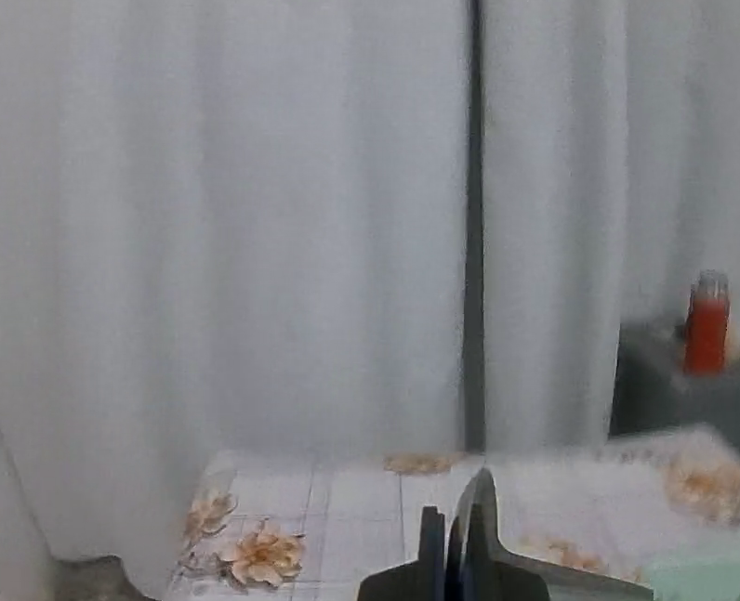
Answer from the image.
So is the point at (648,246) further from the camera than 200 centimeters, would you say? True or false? false
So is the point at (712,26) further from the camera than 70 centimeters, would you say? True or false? true
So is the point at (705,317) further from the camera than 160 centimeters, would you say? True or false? false
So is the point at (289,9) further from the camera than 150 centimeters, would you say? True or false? false
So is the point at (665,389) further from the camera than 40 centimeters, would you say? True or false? true
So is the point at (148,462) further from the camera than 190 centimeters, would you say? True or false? false
